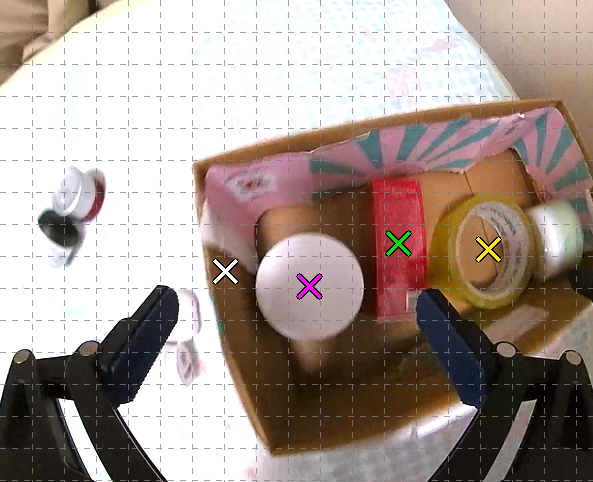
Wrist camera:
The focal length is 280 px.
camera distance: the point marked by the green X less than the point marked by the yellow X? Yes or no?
yes
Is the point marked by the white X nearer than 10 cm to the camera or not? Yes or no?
no
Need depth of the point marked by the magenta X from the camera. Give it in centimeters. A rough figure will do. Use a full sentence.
The z-distance from the camera to the point marked by the magenta X is 17 cm.
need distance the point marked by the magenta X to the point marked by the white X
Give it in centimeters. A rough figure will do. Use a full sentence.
The real-world distance between the point marked by the magenta X and the point marked by the white X is approximately 5 cm.
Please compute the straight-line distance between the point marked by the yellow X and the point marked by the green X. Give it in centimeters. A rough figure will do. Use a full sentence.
Taking depth into account, the point marked by the yellow X and the point marked by the green X are 12 cm apart.
